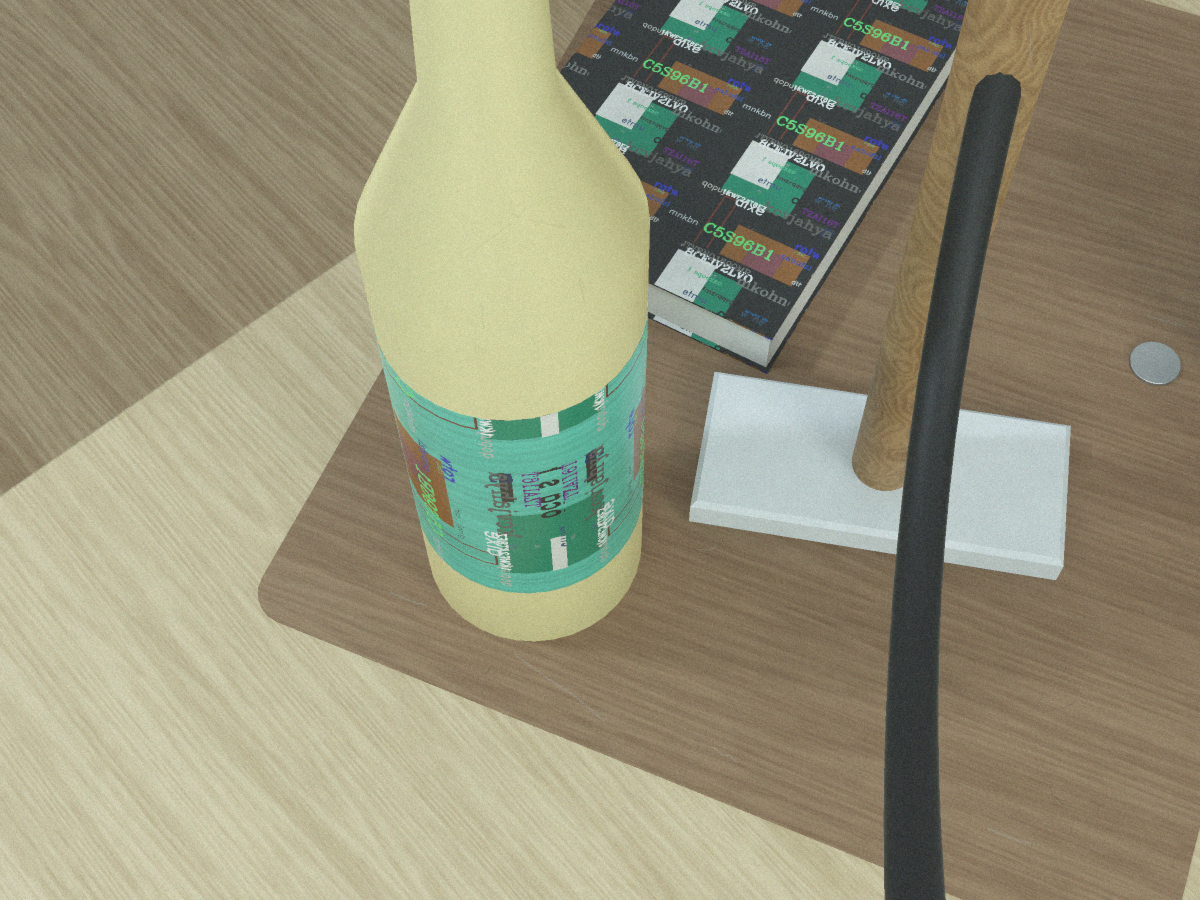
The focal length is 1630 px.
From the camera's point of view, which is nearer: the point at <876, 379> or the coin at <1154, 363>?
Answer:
The point at <876, 379>.
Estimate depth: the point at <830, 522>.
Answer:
22 in.
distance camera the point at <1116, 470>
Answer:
23 in.
